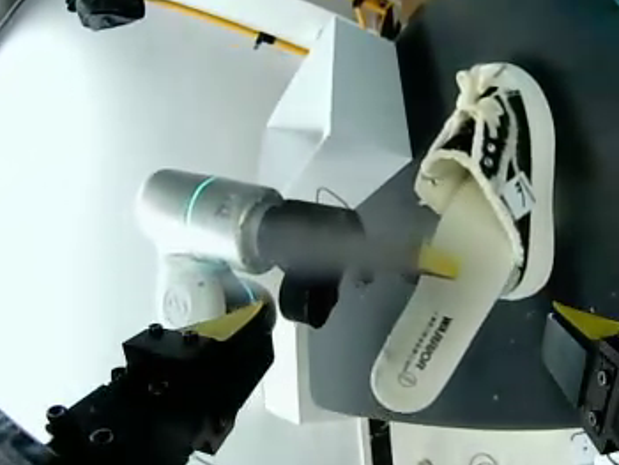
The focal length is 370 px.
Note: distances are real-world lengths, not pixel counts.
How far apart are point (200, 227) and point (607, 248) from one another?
397 millimetres

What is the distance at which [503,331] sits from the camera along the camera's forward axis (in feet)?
1.126

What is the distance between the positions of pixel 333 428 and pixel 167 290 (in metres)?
1.512

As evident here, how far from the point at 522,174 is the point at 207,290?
34.5cm

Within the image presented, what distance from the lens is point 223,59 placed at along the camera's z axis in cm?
195.7

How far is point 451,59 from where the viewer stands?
0.488 metres

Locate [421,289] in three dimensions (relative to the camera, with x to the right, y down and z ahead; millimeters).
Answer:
(100, 53, 327)

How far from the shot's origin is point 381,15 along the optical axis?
6.832ft

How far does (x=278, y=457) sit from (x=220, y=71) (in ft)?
6.432

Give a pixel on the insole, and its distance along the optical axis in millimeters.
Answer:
[435,324], 303 millimeters

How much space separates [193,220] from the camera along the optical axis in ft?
1.308

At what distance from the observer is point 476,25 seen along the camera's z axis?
1.453ft

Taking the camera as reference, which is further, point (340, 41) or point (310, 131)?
point (310, 131)

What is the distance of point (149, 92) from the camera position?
1740 millimetres

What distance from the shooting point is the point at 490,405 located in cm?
34.0

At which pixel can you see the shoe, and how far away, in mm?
[501,174], 290 mm

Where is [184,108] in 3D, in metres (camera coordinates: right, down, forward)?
(-0.676, -0.603, 1.798)

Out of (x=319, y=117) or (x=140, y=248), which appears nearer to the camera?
(x=319, y=117)
